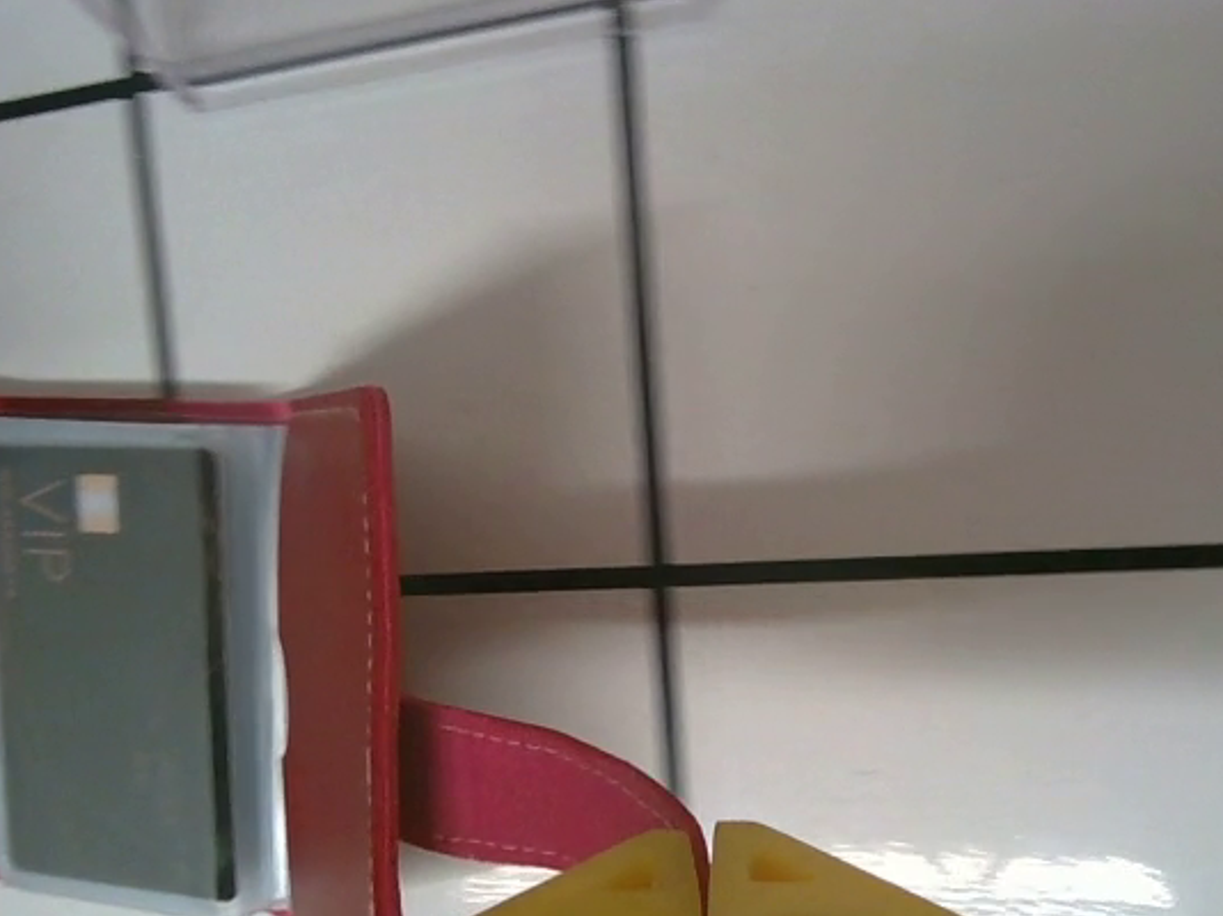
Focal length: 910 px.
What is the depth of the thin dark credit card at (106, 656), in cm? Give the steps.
Actual size ≈ 8.4 cm
Opposite edges: (98, 448), (116, 885)
Size in the image = √((116 - 98)² + (885 - 448)²) = 437 px
Depth = focal length × actual size / size in the image = 910 × 8.4 / 437 = 17.5 cm
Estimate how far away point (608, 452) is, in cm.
15.9
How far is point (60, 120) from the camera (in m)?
0.18
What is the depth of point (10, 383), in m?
0.19
